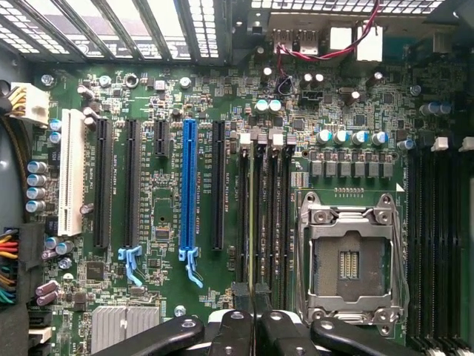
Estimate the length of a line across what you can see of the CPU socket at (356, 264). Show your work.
Real size ≈ 7.7 cm
Edge pixels: (296, 263), (402, 265)
Size in the image = √((402 − 296)² + (265 − 263)²) = 106 px
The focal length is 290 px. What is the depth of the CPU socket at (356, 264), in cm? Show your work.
Distance = focal length × real size / size in the image = 290 × 7.7 / 106 = 21.1 cm
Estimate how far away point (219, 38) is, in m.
0.18
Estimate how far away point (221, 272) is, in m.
0.21
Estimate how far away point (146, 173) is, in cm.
21.1
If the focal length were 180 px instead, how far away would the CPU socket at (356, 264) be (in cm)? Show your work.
Distance = focal length × real size / size in the image = 180 × 7.7 / 106 = 13.1 cm
